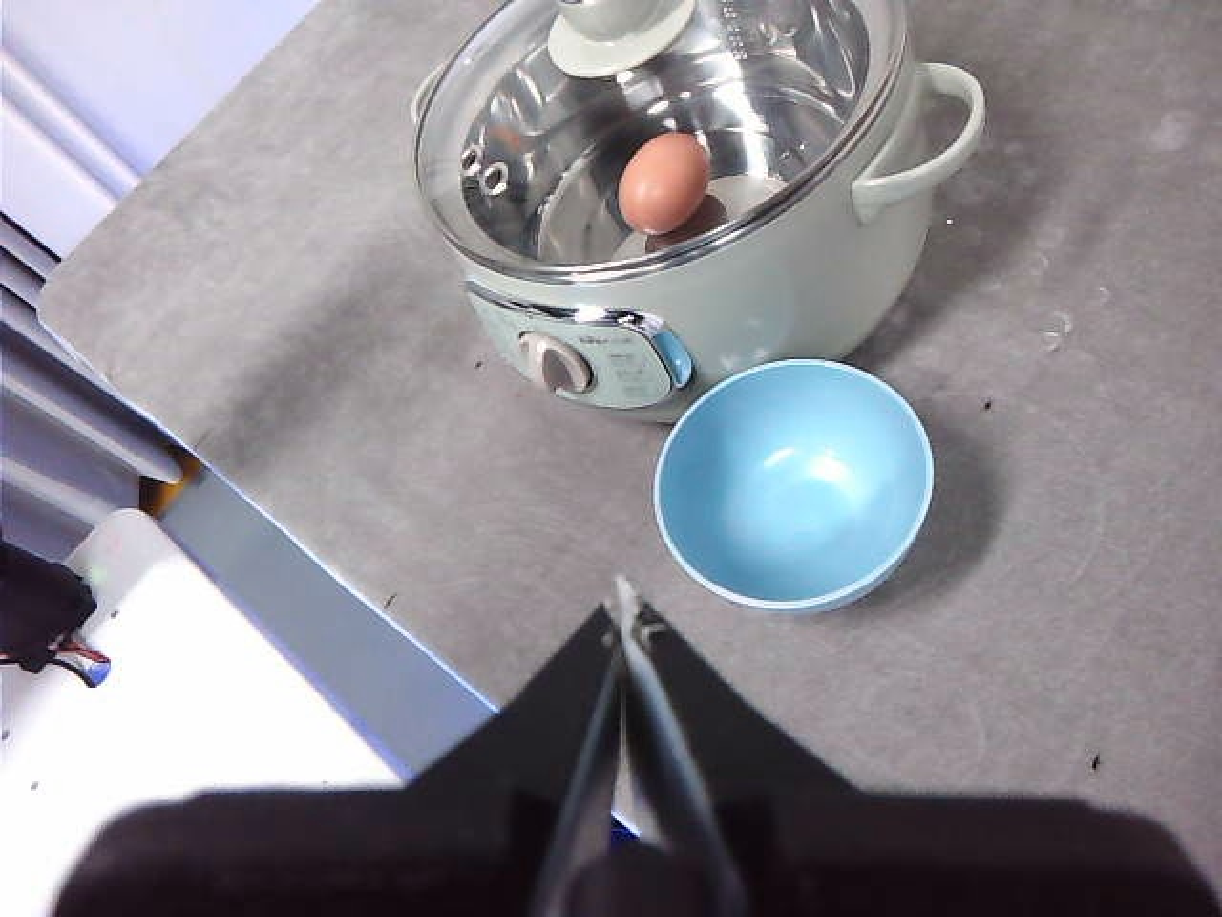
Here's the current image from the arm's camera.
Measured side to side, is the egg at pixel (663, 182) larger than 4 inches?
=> No
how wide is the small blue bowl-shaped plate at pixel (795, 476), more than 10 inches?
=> No
